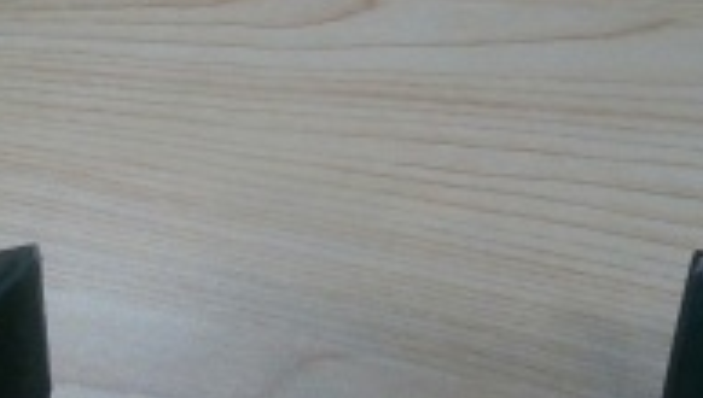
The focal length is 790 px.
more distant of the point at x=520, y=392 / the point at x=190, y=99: The point at x=190, y=99.
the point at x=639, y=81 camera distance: 17 cm.
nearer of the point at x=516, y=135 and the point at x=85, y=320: The point at x=85, y=320.
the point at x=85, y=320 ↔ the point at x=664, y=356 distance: 10 cm.
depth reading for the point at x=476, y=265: 14 cm.
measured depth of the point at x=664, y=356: 13 cm.
